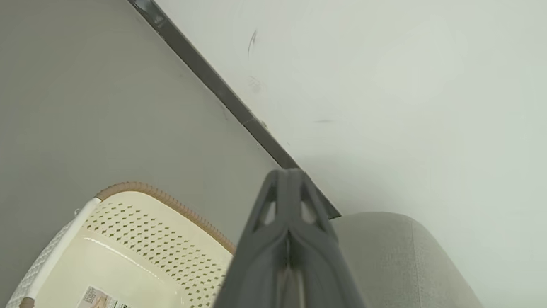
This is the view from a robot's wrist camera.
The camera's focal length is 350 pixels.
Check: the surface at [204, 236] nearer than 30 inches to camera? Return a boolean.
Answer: true
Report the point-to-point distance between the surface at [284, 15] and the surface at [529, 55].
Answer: 20.2 inches
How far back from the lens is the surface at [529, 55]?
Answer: 25.7 inches
